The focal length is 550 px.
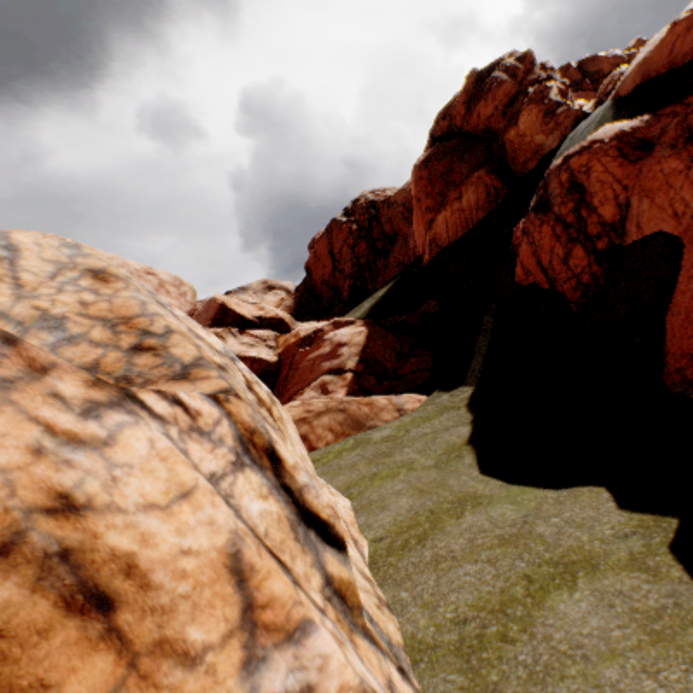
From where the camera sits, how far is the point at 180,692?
12.3 ft

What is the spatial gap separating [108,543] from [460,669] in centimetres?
471

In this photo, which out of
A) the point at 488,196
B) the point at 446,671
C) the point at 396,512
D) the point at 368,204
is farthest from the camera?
the point at 368,204

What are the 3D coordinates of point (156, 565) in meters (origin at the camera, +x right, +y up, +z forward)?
(-1.45, -1.69, 4.30)

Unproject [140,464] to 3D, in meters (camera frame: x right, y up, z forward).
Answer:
(-1.77, -1.03, 4.90)

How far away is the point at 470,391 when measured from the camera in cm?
1823

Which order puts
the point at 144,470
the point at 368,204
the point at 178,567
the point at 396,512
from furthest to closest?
the point at 368,204, the point at 396,512, the point at 144,470, the point at 178,567

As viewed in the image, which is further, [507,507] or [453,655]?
[507,507]

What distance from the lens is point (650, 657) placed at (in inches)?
234

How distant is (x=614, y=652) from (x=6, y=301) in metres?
8.30

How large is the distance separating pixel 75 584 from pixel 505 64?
33.7m

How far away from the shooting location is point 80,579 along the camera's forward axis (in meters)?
3.84

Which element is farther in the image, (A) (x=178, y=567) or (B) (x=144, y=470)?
(B) (x=144, y=470)

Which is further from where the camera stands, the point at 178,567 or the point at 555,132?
the point at 555,132

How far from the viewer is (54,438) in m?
4.51

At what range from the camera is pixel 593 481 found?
33.7 feet

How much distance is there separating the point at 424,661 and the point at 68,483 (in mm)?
5049

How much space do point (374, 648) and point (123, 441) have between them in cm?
353

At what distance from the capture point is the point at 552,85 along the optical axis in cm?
2741

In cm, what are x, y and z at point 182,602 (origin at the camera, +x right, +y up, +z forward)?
(-123, -194, 423)

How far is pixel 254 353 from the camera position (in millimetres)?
28088

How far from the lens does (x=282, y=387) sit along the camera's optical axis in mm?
26598

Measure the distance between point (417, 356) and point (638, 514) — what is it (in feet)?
48.4
